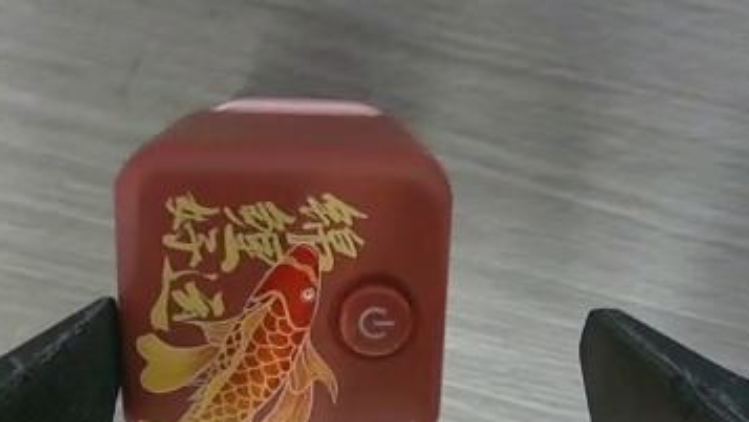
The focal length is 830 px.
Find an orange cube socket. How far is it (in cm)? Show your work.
Position in the image: (286, 227)
Edge pixels: (120, 279), (447, 279)
Apparent span = 447 - 120 = 327 px
Actual span ~ 5.4 cm
Depth = focal length * actual span / apparent span = 830 * 5.4 / 327 = 13.7 cm
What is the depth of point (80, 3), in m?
0.209
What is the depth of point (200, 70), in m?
0.214
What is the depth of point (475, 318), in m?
0.234
